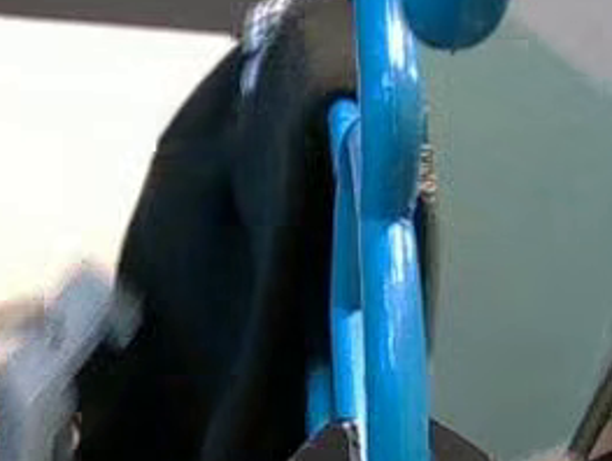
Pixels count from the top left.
Of the surface at (315, 403) and the surface at (180, 236), the one sitting further away is the surface at (180, 236).
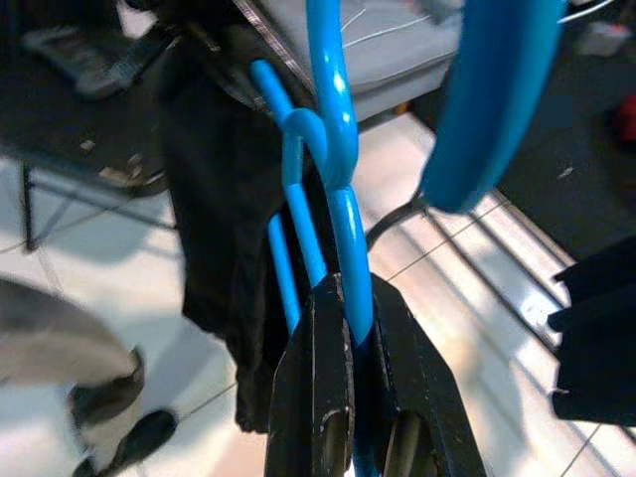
Of the surface at (265, 79) and the surface at (503, 375), the one sitting further away is the surface at (503, 375).
